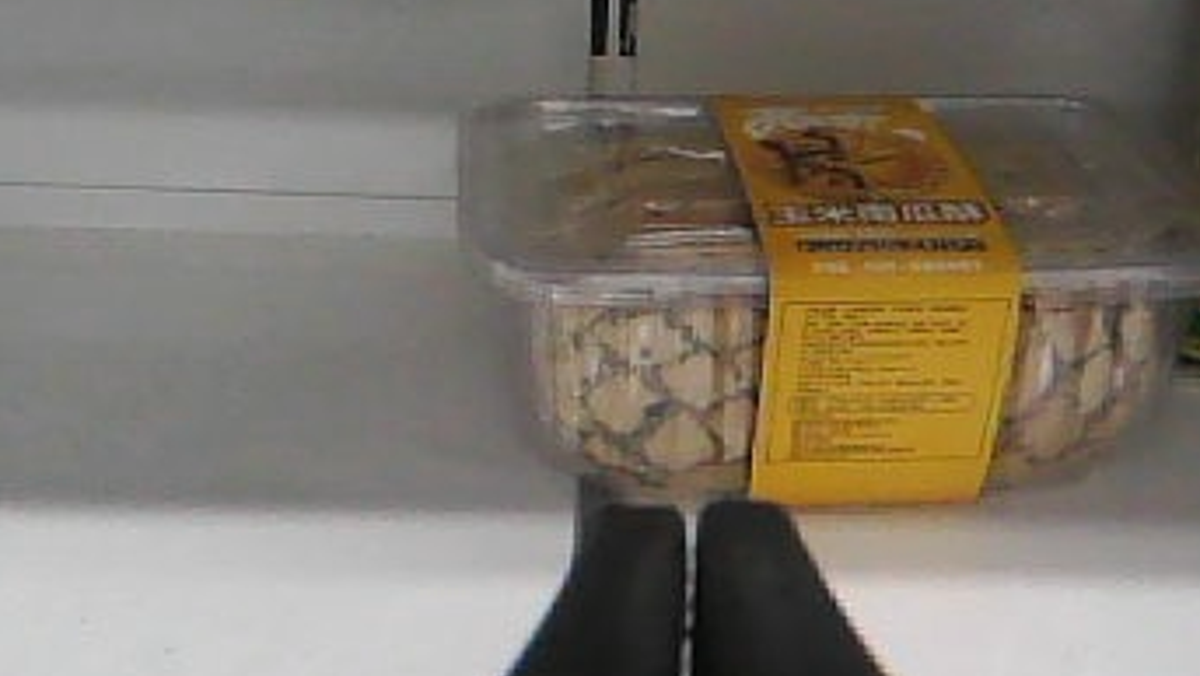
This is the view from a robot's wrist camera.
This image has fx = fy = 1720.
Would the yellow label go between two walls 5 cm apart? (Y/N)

N

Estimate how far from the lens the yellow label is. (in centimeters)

48.3 cm

